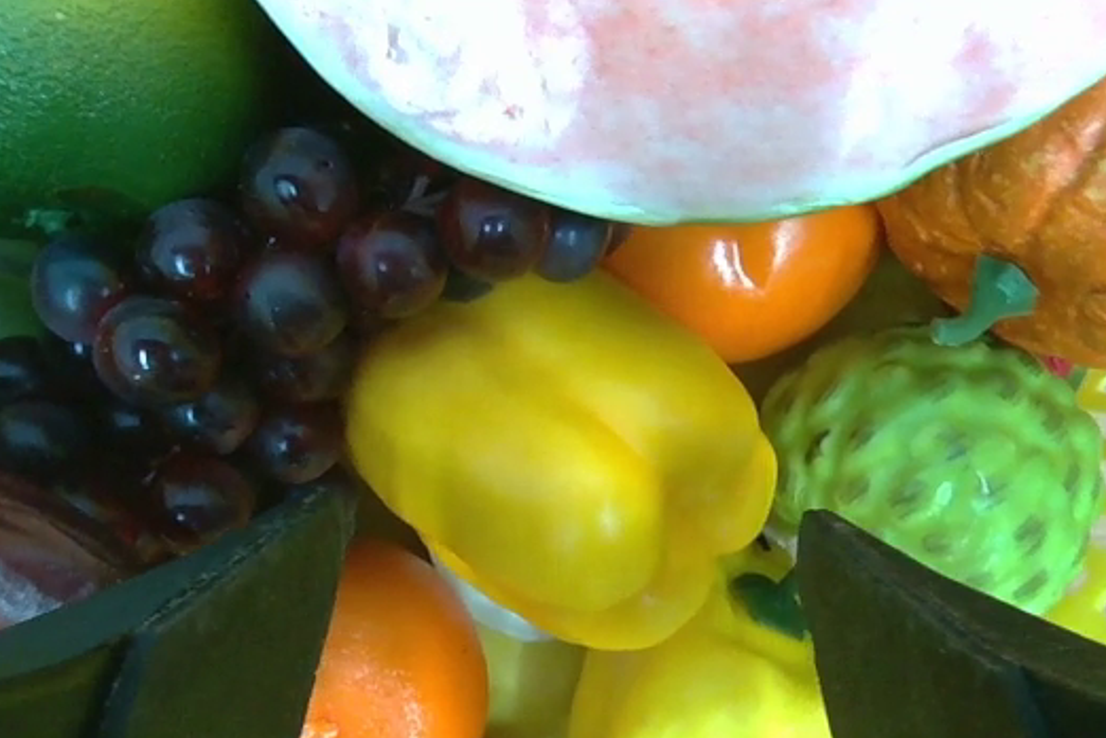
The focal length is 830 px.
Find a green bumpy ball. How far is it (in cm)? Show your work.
Pixel: (960, 452)
Opposite edges: (769, 393), (1100, 507)
Span in the image = sqrt((1100 - 769)^2 + (507 - 393)^2) = 350 px
Actual span ≈ 7.4 cm
Depth = focal length * actual span / span in the image = 830 * 7.4 / 350 = 17.5 cm
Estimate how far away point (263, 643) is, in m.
0.115
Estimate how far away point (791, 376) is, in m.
0.199
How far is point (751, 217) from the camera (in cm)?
12.0
